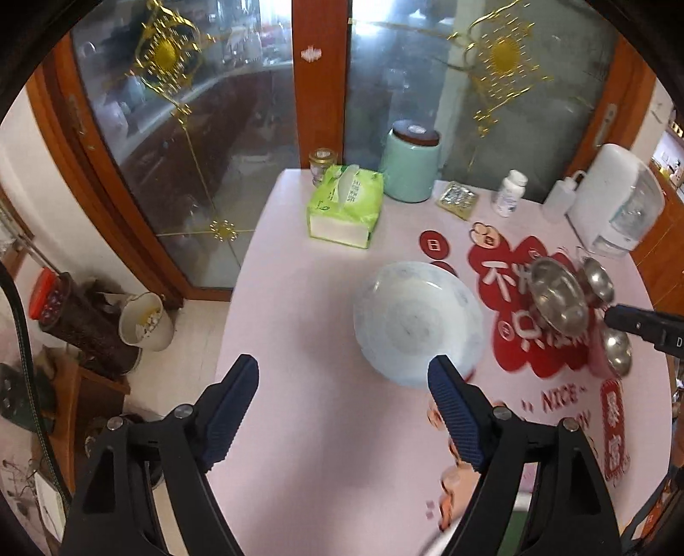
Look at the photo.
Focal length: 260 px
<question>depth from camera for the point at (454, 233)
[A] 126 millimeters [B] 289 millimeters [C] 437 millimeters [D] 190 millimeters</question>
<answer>C</answer>
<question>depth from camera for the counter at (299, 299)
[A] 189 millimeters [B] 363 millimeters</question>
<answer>B</answer>
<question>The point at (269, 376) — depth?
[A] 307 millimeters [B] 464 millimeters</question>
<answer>A</answer>
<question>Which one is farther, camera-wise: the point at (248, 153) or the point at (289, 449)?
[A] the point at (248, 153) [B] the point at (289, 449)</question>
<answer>A</answer>
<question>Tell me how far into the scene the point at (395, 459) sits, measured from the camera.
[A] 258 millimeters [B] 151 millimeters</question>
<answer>A</answer>
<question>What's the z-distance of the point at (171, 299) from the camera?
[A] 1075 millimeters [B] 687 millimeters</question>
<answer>A</answer>
